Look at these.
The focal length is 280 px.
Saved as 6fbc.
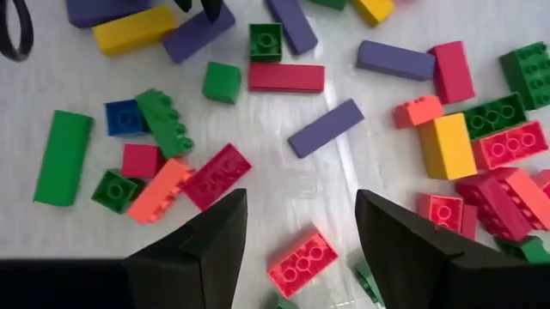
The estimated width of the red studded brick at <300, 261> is 3.6 centimeters.
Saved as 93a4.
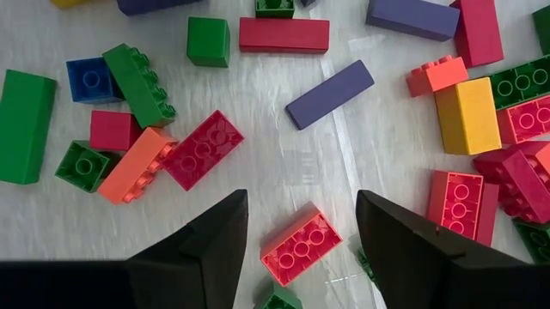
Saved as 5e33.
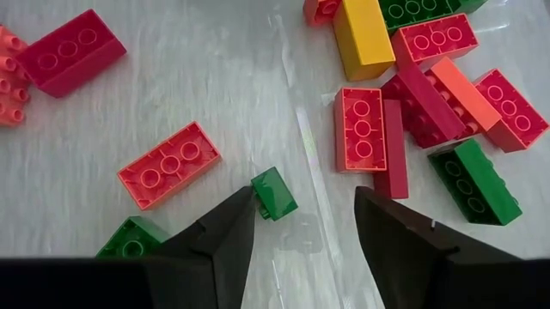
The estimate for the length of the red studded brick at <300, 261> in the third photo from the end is 6.4 centimeters.
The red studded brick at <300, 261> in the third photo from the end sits 26.4 centimeters from the camera.
